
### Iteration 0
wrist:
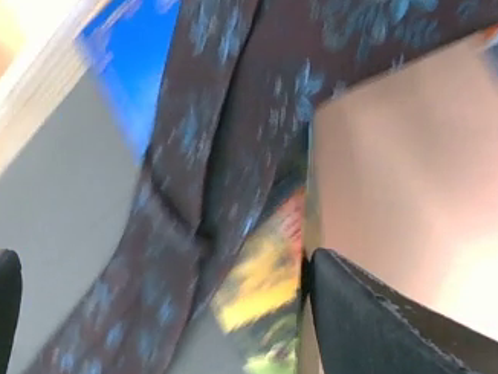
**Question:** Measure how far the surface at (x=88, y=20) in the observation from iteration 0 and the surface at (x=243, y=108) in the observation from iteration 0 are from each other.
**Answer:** around 3.8in

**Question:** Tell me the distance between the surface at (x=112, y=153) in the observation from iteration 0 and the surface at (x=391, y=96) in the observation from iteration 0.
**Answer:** around 6.5in


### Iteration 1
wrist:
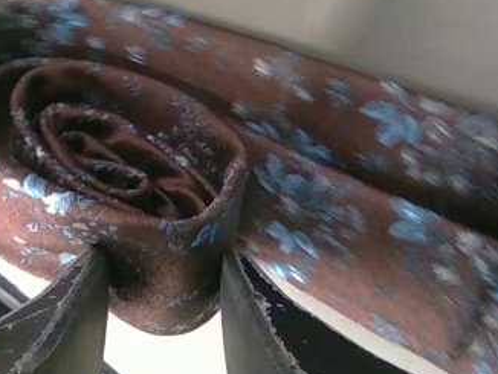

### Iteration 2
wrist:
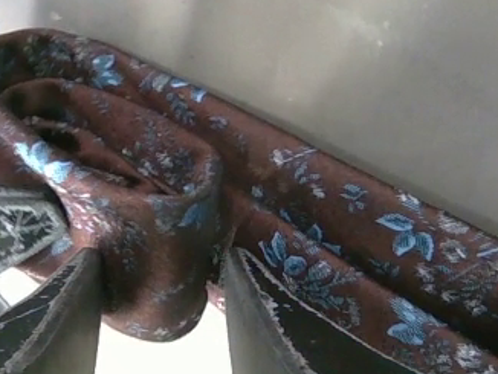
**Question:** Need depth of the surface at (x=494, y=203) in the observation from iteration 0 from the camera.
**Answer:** around 8.3in

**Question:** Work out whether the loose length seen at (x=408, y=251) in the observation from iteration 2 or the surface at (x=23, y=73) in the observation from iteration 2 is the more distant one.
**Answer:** the surface at (x=23, y=73) in the observation from iteration 2


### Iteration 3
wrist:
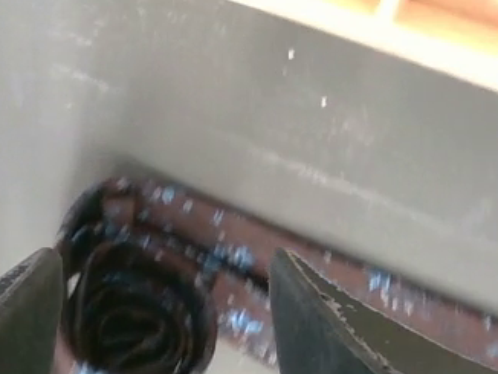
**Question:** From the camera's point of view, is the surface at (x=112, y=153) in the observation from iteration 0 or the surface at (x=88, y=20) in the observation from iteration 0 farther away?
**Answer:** the surface at (x=112, y=153) in the observation from iteration 0

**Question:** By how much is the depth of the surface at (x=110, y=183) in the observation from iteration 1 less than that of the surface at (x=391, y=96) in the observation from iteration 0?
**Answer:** 2.9in


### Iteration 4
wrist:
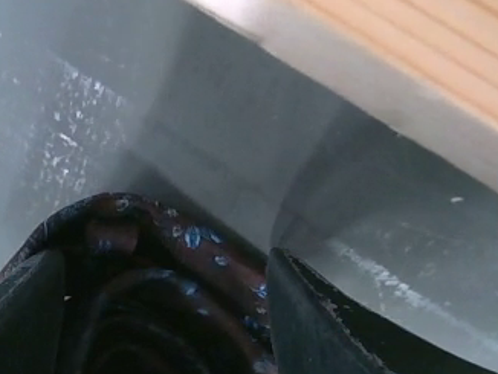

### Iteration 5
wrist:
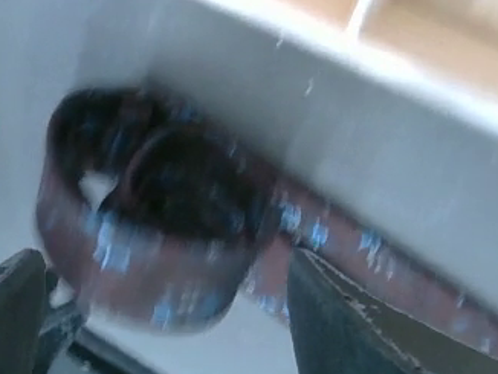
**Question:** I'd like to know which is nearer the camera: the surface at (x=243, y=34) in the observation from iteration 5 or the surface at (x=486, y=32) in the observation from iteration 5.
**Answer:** the surface at (x=486, y=32) in the observation from iteration 5

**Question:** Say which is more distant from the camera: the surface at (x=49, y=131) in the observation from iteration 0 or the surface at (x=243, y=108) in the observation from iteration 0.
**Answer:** the surface at (x=49, y=131) in the observation from iteration 0

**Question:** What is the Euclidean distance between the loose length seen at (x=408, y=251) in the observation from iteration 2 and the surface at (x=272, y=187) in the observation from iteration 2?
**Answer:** around 1.3in

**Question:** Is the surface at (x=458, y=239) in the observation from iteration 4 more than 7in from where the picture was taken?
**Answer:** no

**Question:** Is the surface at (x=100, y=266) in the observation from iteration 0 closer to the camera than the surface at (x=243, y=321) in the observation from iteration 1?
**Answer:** no

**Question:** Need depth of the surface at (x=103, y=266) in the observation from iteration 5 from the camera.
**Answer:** around 8.5in

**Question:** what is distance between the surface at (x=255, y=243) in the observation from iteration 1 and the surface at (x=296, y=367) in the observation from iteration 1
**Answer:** around 2.7in

